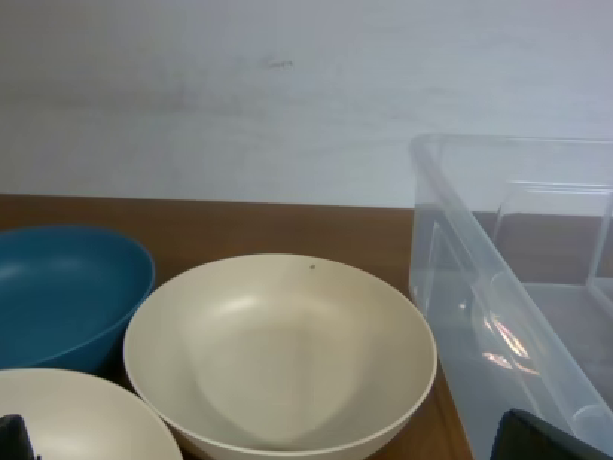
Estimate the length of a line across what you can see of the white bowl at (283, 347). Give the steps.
True size ≈ 18.4 cm
Opposite edges: (127, 366), (436, 366)
Size in the image = 436 − 127 = 309 px
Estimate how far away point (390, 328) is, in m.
0.35
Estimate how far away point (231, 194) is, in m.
0.62
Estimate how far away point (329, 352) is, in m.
0.37
